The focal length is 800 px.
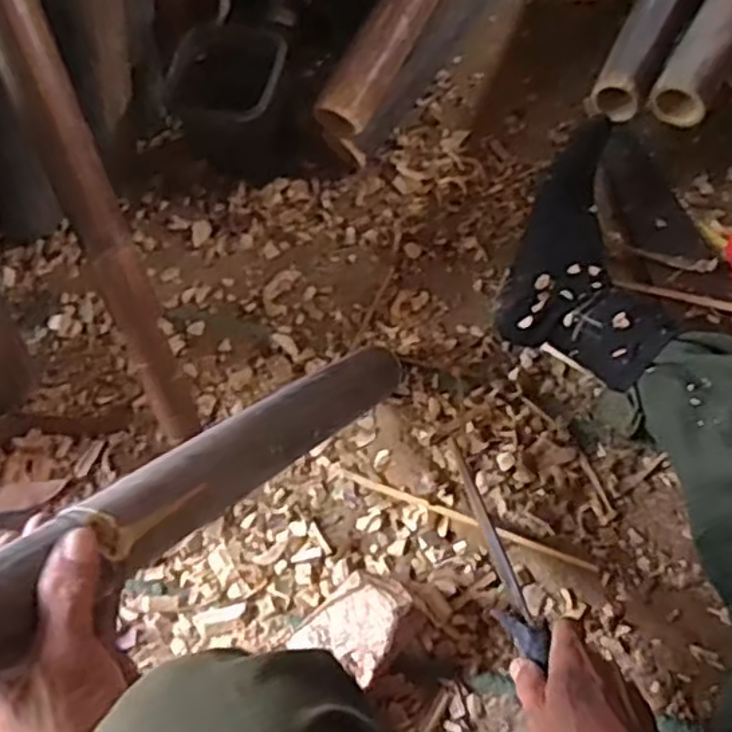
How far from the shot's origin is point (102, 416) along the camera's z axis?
78.5cm

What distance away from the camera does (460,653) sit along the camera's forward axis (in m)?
0.672

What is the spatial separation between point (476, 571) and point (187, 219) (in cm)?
49.2

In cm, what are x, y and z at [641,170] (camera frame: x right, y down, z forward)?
(29.5, -20.5, 85.7)

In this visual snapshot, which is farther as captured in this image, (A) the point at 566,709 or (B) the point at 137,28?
(B) the point at 137,28

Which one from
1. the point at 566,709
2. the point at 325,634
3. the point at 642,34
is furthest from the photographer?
the point at 642,34

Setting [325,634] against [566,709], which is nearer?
[566,709]

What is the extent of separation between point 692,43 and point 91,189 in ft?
1.901

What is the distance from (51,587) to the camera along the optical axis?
0.395 metres

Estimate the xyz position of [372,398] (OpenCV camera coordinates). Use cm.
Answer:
(0.6, 3.2, 71.5)

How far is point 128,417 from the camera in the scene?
2.572ft

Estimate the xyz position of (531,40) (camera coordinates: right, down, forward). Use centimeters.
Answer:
(19.4, -37.8, 94.8)

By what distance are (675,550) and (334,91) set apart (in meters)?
0.545

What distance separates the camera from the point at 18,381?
2.559 ft

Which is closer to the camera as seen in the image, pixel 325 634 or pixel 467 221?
pixel 325 634

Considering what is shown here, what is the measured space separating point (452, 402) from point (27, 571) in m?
0.448

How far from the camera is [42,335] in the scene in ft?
2.743

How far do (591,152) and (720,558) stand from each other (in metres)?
0.414

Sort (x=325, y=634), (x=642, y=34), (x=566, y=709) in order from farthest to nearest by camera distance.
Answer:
(x=642, y=34)
(x=325, y=634)
(x=566, y=709)

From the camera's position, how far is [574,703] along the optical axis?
0.513 metres

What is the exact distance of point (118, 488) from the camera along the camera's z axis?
476mm

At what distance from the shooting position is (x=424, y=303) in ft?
2.708

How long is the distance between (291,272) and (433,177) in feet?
0.625
